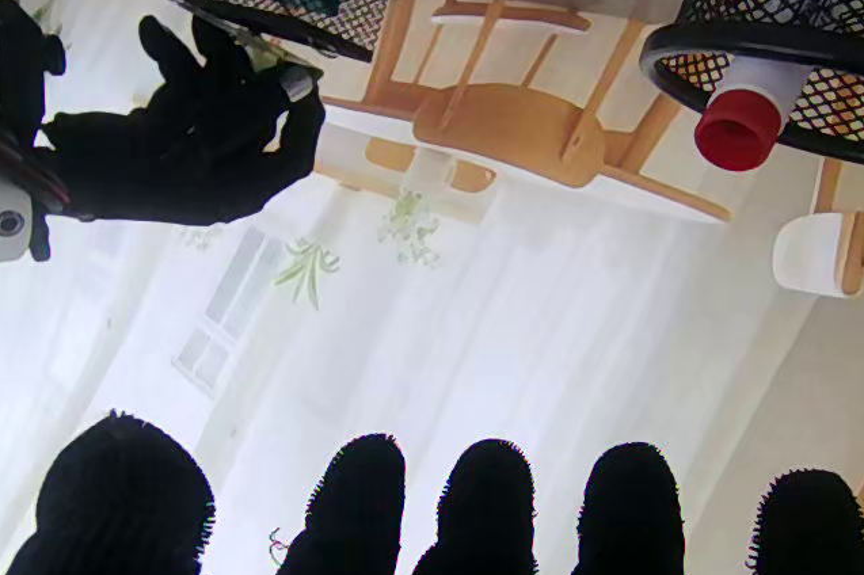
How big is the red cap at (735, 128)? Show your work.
True span ≈ 1.4 cm
Opposite edges: (704, 113), (772, 146)
Span in the image = √((772 − 704)² + (146 − 113)²) = 76 px
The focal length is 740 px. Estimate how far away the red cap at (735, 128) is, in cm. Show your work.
Distance = focal length × true span ÷ span in the image = 740 × 1.4 ÷ 76 = 13.6 cm
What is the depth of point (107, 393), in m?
0.76
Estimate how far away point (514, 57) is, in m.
0.55
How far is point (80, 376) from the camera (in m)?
0.79
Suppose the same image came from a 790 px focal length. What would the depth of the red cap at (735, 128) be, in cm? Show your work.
Distance = focal length × true span ÷ span in the image = 790 × 1.4 ÷ 76 = 14.6 cm
